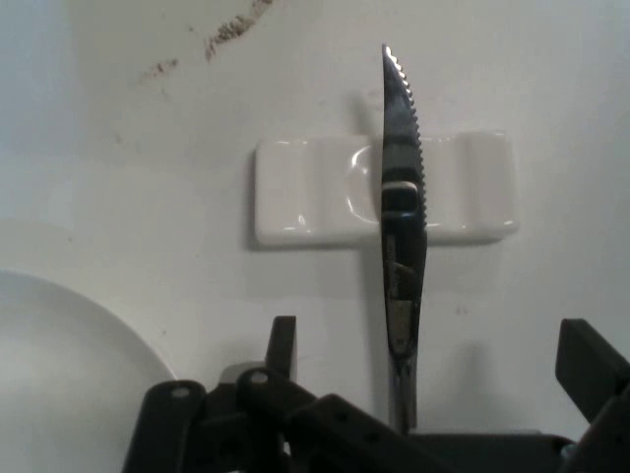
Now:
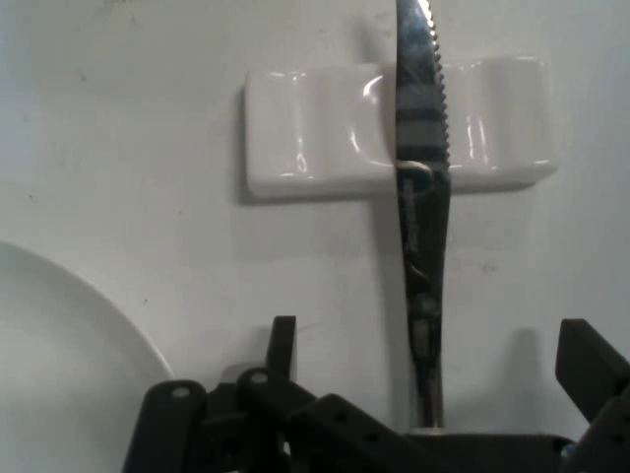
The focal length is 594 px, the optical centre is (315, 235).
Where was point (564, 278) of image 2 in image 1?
[525, 322]
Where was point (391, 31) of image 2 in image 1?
[380, 106]
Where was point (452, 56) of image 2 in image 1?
[432, 131]
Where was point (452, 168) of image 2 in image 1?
[428, 226]
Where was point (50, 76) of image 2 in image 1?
[91, 137]
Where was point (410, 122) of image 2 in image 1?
[394, 183]
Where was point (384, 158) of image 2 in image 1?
[372, 216]
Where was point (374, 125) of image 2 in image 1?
[364, 188]
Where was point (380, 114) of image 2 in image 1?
[369, 179]
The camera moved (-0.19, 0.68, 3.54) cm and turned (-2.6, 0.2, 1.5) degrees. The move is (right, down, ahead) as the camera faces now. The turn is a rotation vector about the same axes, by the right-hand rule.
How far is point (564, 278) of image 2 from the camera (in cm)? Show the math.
Match in image 1: (525, 322)
Lens distortion: small
Corrected for the turn = (525, 322) rotated by (2.6, -0.2, -1.5) degrees = (523, 289)
Parallax in x = 523 - 564 = -41 px
Pixels from centre = 523 - 315 = 208 px
Depth = (focal length * move right - pixels from centre * move ahead) / parallax = (594 * (-0.19) - 208 * 3.54) / (-41) = (-112.86 - 736.32) / (-41) = -849.18 / (-41) = 20.7 cm
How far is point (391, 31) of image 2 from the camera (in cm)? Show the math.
Match in image 1: (380, 106)
Lens distortion: small
Corrected for the turn = (380, 106) rotated by (2.6, -0.2, -1.5) degrees = (375, 76)
Parallax in y = 76 - 31 = 45 px
Pixels from centre = 76 - 235 = -159 px
Depth = (focal length * move down - pixels from centre * move ahead) / parallax = (594 * 0.68 - (-159) * 3.54) / 45 = (403.92 - (-562.86)) / 45 = 966.78 / 45 = 21.5 cm
